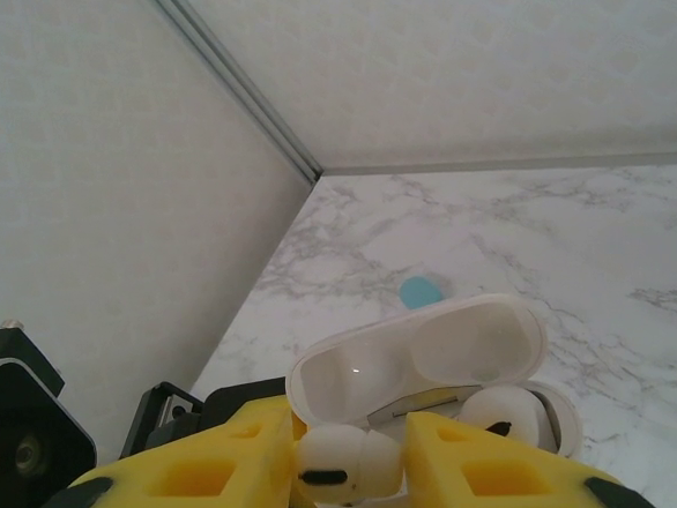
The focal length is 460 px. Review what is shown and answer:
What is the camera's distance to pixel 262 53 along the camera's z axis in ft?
2.312

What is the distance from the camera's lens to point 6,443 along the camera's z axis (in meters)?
0.092

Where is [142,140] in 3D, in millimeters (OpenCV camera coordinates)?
(-294, -171, 689)

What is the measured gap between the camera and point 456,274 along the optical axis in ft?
1.848

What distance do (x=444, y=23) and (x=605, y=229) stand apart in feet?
0.951

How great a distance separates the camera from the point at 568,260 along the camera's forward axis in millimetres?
490

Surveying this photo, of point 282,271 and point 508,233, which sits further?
point 282,271

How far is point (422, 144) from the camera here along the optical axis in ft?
2.332

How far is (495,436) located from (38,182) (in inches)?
26.51

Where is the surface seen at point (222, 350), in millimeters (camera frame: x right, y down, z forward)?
(-185, 155, 731)

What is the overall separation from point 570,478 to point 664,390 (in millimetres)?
400

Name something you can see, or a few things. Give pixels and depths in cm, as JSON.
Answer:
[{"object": "charging case", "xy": [417, 359], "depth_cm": 10.2}]

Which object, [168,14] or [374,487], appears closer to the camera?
[374,487]

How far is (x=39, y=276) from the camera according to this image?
23.77 inches

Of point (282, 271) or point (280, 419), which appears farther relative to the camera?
point (282, 271)

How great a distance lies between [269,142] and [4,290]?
482 mm

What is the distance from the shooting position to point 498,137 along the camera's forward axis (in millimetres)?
620

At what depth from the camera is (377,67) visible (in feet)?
2.014
